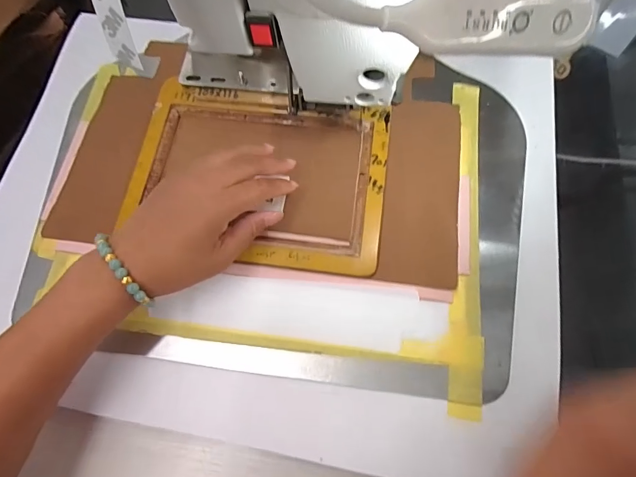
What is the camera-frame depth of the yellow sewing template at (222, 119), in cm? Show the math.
Edge pixels: (136, 160), (385, 195)
Actual span across the line of sight ≈ 22.7 cm
Apparent span = √((385 - 136)² + (195 - 160)²) = 251 px
Focal length ≈ 390 px
Depth = focal length · actual span / apparent span = 390 · 22.7 / 251 = 35.3 cm
